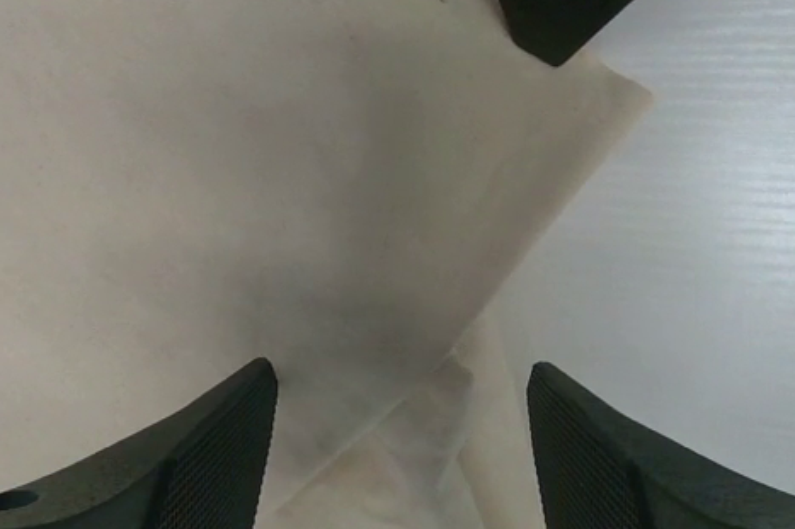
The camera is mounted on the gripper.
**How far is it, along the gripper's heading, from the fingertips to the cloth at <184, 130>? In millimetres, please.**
60mm

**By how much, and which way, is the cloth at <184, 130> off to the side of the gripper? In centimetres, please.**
left 5.6cm

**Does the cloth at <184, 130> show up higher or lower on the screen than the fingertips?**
higher

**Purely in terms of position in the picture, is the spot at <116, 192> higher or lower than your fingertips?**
higher

